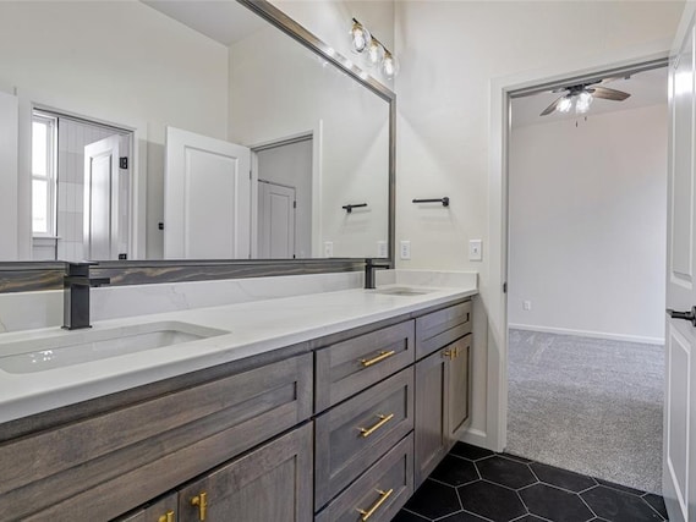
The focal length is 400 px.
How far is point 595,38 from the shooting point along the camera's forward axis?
6.39 ft

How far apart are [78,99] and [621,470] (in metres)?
2.74

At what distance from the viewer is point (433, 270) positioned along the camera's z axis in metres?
2.40

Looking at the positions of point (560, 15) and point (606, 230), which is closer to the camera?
point (560, 15)

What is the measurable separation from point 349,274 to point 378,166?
29.3 inches

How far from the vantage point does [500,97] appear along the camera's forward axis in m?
2.16

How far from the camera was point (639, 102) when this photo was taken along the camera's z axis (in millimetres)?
4314

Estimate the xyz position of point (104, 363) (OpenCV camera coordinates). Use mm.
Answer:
(-429, 181, 706)

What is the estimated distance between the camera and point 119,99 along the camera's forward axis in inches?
49.0

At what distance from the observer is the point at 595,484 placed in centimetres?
185

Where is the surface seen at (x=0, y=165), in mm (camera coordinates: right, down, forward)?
(-874, -240, 1012)

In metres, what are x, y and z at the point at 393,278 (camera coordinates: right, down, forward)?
(0.28, 0.11, 2.49)

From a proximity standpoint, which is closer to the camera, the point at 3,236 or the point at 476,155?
the point at 3,236

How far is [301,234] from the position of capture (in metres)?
1.99

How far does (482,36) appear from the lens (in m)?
2.23

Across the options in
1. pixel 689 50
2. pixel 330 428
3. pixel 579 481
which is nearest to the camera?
pixel 330 428

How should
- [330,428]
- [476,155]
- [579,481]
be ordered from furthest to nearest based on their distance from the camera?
[476,155] → [579,481] → [330,428]

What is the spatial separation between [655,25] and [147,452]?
2497 millimetres

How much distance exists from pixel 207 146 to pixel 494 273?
1582 millimetres

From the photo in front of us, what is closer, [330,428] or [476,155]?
[330,428]

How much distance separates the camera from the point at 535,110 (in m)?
4.67

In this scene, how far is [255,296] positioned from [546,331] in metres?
4.61

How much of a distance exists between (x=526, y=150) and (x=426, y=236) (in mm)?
3619
